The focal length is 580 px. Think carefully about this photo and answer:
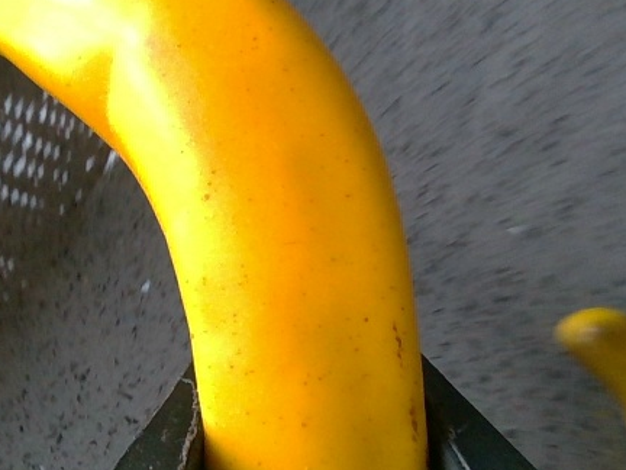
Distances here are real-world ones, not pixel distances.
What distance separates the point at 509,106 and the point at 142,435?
0.145m

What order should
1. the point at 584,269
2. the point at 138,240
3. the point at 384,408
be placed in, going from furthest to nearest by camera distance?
the point at 138,240
the point at 584,269
the point at 384,408

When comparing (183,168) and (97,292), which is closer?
(183,168)

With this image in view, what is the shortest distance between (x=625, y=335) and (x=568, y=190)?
44 mm

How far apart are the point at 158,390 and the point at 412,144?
0.358 feet

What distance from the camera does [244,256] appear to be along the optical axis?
72 mm

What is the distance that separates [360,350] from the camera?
7.2cm

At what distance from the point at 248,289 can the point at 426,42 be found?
136 millimetres

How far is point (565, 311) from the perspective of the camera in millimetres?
164

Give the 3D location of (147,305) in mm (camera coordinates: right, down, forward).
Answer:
(-53, 23, 182)

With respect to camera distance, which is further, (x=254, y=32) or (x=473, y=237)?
(x=473, y=237)

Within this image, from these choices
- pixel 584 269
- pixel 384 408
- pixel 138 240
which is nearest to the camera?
pixel 384 408

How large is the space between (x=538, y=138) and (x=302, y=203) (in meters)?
0.123

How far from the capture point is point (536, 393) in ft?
0.528

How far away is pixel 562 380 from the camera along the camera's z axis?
0.161 metres

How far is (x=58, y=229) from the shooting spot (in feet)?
0.623

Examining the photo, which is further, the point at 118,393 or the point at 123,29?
the point at 118,393

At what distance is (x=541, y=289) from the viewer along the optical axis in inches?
6.52

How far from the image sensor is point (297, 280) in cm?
7.1

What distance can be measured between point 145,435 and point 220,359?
0.047 ft

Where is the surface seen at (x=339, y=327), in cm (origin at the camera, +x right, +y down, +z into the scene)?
(0.3, 1.1, 7.2)

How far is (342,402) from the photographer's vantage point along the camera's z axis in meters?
0.070

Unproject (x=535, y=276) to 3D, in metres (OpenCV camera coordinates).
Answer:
(0.062, 0.012, 0.166)
